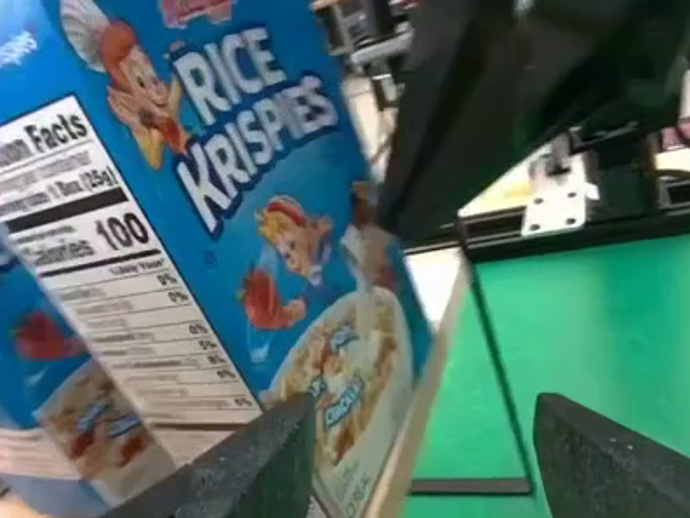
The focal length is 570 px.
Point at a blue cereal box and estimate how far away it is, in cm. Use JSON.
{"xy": [139, 122], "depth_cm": 8.5}
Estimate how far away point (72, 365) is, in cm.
13.1
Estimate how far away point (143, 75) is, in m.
0.09
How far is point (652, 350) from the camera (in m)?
0.35
